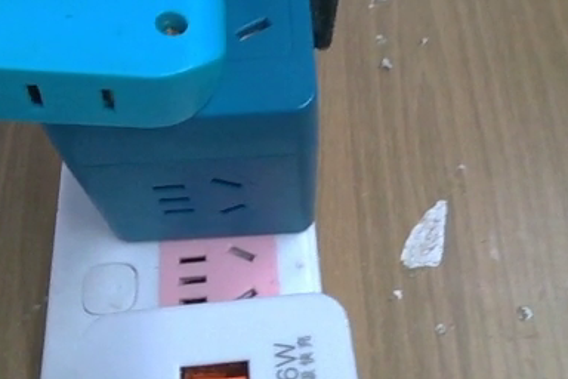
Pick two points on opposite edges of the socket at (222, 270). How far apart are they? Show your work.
Real size ≈ 3.3 cm
Opposite edges: (160, 274), (276, 267)
Size in pixels = sqrt((276 - 160)^2 + (274 - 267)^2) = 116 px
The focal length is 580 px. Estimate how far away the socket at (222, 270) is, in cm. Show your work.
Distance from the camera = focal length * real size / size in pixels = 580 * 3.3 / 116 = 16.5 cm
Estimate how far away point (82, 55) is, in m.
0.098
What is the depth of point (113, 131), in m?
0.117
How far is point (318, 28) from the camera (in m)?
0.153
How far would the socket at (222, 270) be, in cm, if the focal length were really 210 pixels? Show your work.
Distance from the camera = focal length * real size / size in pixels = 210 * 3.3 / 116 = 6.0 cm
